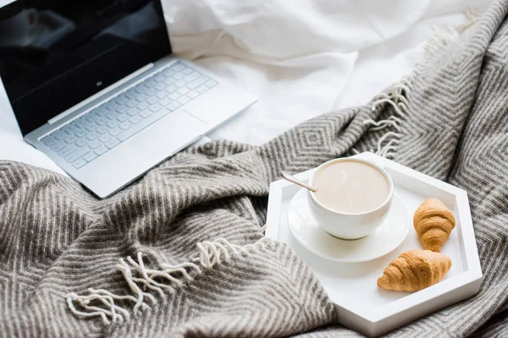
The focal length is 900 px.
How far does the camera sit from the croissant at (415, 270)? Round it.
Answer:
41 inches from the camera.
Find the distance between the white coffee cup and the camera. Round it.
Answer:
Roughly 42 inches.
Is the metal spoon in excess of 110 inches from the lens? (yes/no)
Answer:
no
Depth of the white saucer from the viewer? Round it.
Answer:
44 inches or so.
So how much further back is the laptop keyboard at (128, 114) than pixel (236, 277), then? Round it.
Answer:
It's 13 inches deeper.
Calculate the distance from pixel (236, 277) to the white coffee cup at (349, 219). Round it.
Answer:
Approximately 6 inches.
